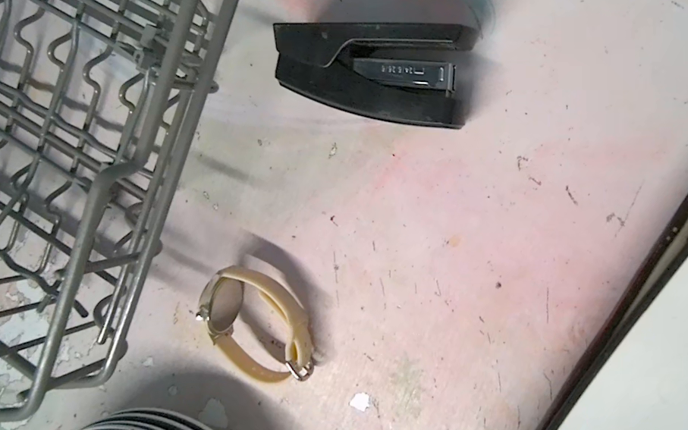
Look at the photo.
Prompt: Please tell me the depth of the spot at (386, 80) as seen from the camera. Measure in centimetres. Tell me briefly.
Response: Roughly 25.8 cm from the viewpoint.

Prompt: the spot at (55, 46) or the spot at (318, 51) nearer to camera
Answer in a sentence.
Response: The spot at (318, 51) is closer to the camera.

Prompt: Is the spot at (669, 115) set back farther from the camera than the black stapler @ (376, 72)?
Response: no

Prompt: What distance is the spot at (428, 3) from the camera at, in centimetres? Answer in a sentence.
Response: It's about 26.5 cm away.

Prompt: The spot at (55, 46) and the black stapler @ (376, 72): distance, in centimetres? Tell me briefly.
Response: Around 21.9 cm.

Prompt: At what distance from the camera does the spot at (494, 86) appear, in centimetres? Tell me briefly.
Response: Looks like 25.3 cm.

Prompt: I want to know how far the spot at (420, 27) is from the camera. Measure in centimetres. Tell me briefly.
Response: About 23.7 cm.

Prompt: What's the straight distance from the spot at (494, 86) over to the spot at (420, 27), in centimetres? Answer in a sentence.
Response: That's roughly 4.9 cm.

